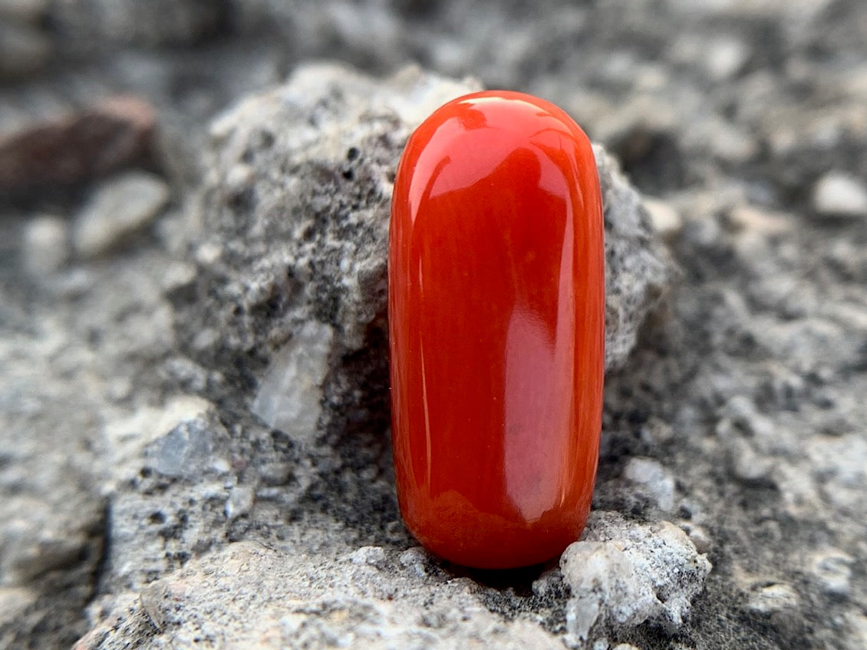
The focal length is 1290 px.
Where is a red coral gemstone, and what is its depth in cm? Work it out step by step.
Location: (495, 328)
Opposite edges: (495, 568), (499, 92)
Size in the image = √((499 - 495)² + (568 - 92)²) = 476 px
True size ≈ 1.7 cm
Distance = focal length · true size / size in the image = 1290 · 1.7 / 476 = 4.6 cm
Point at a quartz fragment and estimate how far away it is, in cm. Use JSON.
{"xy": [631, 575], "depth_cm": 4.7}
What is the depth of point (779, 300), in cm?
6.0
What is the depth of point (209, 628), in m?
0.045
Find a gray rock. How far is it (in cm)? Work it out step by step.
Location: (336, 245)
Opposite edges: (199, 257), (646, 222)
Size in the image = √((646 - 199)² + (257 - 222)²) = 448 px
True size ≈ 1.9 cm
Distance = focal length · true size / size in the image = 1290 · 1.9 / 448 = 5.5 cm
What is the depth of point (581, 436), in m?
0.048
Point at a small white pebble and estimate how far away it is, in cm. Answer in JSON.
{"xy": [842, 196], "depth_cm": 6.2}
